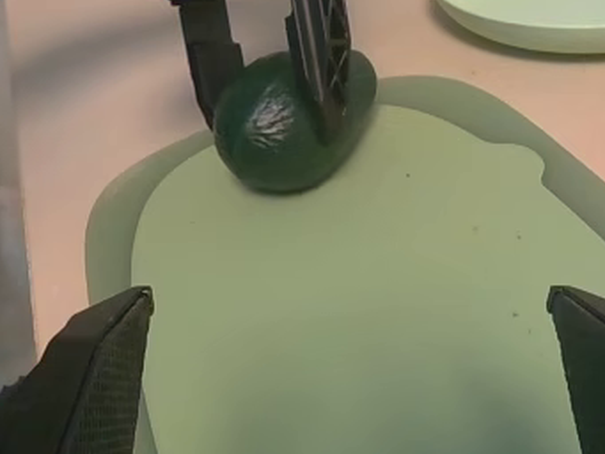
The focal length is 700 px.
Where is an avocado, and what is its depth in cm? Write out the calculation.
Position in the image: (272, 146)
Opposite edges: (295, 73), (298, 190)
Size in pixels = √((298 − 295)² + (190 − 73)²) = 117 px
Real size ≈ 5.2 cm
Distance from the camera = focal length × real size / size in pixels = 700 × 5.2 / 117 = 31.1 cm
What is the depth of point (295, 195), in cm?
32.7
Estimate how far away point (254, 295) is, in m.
0.284
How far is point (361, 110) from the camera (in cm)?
32.3
